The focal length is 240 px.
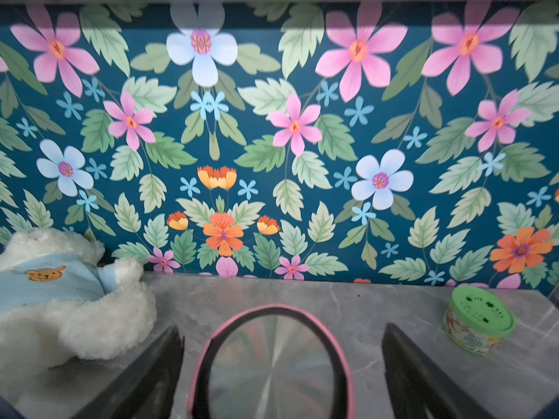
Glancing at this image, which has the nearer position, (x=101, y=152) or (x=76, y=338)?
(x=76, y=338)

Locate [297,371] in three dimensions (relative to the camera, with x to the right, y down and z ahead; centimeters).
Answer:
(0.7, 5.8, 9.2)

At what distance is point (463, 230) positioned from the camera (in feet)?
1.23

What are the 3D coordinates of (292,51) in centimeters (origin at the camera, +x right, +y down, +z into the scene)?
(1.6, -17.4, 27.4)

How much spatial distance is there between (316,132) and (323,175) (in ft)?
0.20

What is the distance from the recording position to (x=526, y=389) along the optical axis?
295 millimetres

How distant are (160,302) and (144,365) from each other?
0.35m

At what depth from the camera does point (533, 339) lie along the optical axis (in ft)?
1.14

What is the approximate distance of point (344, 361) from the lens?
0.321ft

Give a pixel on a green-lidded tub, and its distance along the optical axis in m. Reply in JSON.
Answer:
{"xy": [476, 323], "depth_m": 0.307}

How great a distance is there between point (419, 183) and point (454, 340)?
0.21 m

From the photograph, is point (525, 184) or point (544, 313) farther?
point (544, 313)

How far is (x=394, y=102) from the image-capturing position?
294 millimetres

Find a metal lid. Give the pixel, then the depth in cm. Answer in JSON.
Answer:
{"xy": [271, 365], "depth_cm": 9.2}

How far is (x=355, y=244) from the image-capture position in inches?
15.74

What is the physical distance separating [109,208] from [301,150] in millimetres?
338

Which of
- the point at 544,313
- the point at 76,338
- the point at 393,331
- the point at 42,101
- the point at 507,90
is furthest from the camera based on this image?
the point at 544,313

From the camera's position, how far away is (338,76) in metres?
0.28

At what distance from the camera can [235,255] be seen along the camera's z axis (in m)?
0.43
